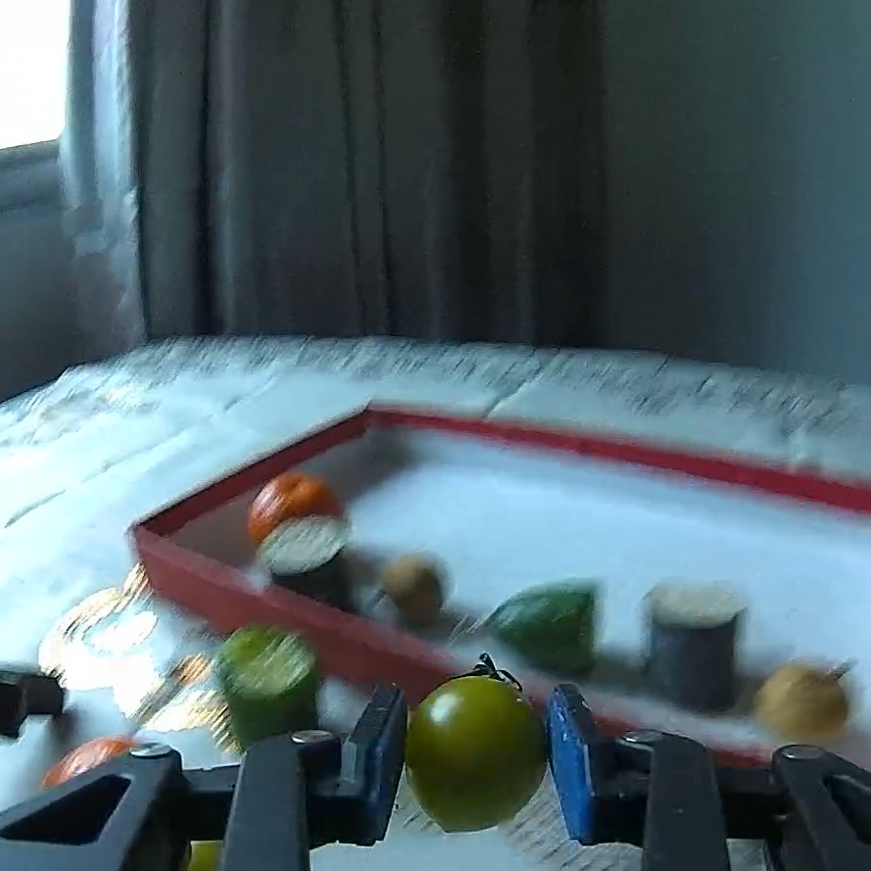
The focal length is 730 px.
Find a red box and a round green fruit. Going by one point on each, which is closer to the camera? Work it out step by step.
Red box: pixel (679, 459), depth ≈ 34.5 cm
Round green fruit: pixel (478, 754), depth ≈ 12.1 cm
Compare the depths: 12.1 < 34.5
Closer: round green fruit
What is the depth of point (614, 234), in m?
1.243
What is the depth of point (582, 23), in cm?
108.4
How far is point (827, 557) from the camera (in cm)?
30.6
